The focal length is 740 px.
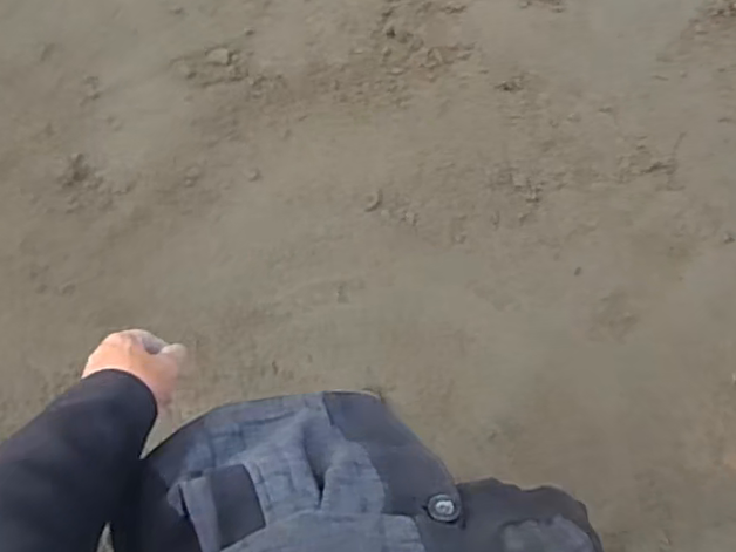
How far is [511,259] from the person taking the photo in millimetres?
1498

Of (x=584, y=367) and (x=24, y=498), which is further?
(x=584, y=367)

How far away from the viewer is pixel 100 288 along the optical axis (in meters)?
1.481

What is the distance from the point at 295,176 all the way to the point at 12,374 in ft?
2.170

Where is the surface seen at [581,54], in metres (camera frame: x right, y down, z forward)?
(0.454, -0.468, 1.539)

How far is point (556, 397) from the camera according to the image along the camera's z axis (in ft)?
4.791

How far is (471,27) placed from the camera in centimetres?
153.6

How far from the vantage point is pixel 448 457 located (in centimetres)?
143.9

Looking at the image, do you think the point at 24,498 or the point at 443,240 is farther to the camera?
the point at 443,240

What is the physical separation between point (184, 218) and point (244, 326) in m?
0.245

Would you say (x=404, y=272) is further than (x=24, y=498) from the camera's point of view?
Yes

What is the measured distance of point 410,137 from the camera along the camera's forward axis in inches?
59.94

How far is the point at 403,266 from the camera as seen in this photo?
1497mm

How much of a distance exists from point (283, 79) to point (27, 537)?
1252 millimetres

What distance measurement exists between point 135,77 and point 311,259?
519 millimetres

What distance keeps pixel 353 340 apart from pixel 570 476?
498 mm

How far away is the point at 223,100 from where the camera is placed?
1518 mm

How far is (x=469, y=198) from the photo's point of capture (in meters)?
1.505

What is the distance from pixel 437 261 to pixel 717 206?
60.7 cm

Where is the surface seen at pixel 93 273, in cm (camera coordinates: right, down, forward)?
(-53.6, -0.6, 148.6)

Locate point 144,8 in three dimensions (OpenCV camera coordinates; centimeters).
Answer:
(-45.4, -54.9, 153.9)
